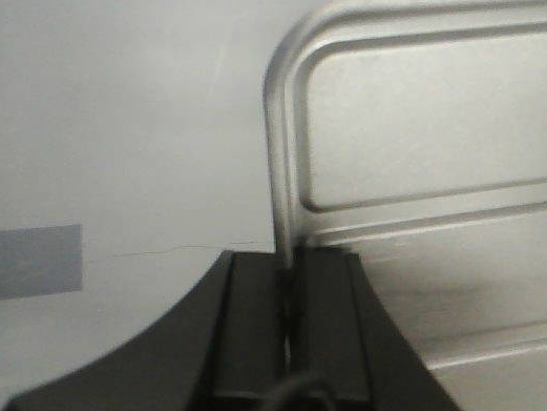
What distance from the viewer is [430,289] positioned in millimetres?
142

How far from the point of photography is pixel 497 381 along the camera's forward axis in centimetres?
15.5

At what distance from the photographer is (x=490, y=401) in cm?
15.7

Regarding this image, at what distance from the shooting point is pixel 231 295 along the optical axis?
0.332ft

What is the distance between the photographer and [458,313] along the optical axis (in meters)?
0.15

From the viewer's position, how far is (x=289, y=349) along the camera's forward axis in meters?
0.10

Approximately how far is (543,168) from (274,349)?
9.4cm

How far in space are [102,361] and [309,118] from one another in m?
0.07

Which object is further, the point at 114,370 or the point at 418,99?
the point at 418,99

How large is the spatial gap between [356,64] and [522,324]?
90 mm

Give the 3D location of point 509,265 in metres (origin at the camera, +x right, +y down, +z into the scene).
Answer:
(0.065, 0.016, 0.145)

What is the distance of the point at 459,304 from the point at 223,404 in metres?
0.09

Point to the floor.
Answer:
(112,106)

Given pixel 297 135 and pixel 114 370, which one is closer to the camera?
pixel 114 370

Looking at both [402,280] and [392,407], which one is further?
[402,280]

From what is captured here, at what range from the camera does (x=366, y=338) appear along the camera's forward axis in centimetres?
8.6

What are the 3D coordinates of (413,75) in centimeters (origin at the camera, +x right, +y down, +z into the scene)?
(3.4, -3.1, 12.4)

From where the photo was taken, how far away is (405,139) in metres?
0.13
